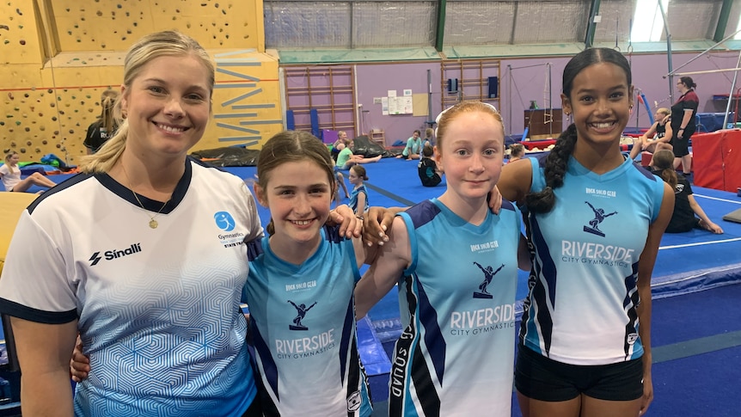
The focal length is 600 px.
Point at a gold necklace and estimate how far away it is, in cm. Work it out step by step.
Position in the image: (151, 217)
Edge pixels: (121, 162), (159, 224)
Span in the image = √((159 − 121)² + (224 − 162)²) = 73 px
True span ≈ 15.4 cm
Distance from the camera = focal length × true span / span in the image = 600 × 15.4 / 73 = 126.6 cm
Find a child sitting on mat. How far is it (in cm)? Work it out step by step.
Position in the image: (681, 197)
Edge pixels: (657, 151), (697, 228)
Span in the image = √((697 − 657)² + (228 − 151)²) = 87 px
True span ≈ 66.2 cm
Distance from the camera = focal length × true span / span in the image = 600 × 66.2 / 87 = 456.6 cm
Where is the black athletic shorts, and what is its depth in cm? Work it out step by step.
Position in the image: (576, 378)
Edge pixels: (515, 374), (642, 383)
Span in the image = √((642 − 515)² + (383 − 374)²) = 127 px
True span ≈ 33.6 cm
Distance from the camera = focal length × true span / span in the image = 600 × 33.6 / 127 = 158.7 cm
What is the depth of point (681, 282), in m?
3.426
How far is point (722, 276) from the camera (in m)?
3.496
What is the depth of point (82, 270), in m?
1.196
